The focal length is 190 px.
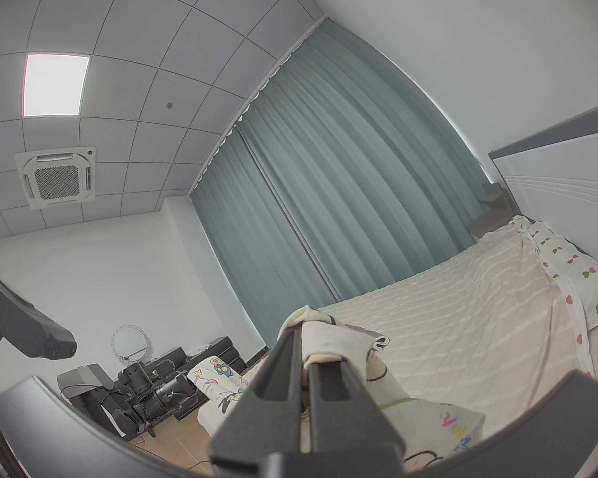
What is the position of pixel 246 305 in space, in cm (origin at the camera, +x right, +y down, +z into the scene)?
(-78.9, 101.7, 285.6)

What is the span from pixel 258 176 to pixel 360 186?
1.205 metres

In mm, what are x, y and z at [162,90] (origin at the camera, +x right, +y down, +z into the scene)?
(-1302, -1371, 1287)

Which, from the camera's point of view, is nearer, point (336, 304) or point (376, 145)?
point (376, 145)

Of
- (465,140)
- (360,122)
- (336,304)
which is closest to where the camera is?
(465,140)

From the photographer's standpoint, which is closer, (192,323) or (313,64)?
(313,64)

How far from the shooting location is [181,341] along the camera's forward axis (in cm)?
233.3

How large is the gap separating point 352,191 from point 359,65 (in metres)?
1.197

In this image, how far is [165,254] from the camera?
2761 mm

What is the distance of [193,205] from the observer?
10.250 ft

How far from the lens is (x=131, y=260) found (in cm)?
232.4

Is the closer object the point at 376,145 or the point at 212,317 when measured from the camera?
the point at 376,145

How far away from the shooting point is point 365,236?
1.718 meters

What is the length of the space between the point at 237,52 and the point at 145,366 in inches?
136.45

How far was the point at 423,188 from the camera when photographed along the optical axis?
137.0 centimetres

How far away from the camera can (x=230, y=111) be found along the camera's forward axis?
79.94 inches

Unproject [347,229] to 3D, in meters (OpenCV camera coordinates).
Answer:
(0.449, -0.090, 1.792)

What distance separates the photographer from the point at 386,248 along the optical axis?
1637 mm

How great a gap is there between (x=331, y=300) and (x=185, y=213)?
103.82 inches

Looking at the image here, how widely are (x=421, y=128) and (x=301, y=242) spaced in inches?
61.52

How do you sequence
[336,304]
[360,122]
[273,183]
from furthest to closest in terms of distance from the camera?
[273,183] > [336,304] > [360,122]

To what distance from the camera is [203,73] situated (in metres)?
1.372

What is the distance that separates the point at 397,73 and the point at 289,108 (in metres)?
1.122
